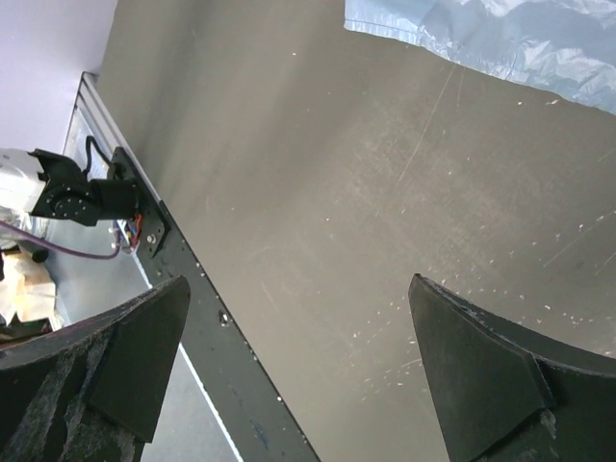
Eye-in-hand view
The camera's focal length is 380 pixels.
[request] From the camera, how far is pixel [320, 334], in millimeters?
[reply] 377
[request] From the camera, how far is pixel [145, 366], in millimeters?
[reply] 110
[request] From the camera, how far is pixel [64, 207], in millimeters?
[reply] 494
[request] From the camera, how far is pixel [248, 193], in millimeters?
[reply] 432
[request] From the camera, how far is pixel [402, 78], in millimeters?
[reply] 303
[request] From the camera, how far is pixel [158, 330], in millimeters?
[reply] 119
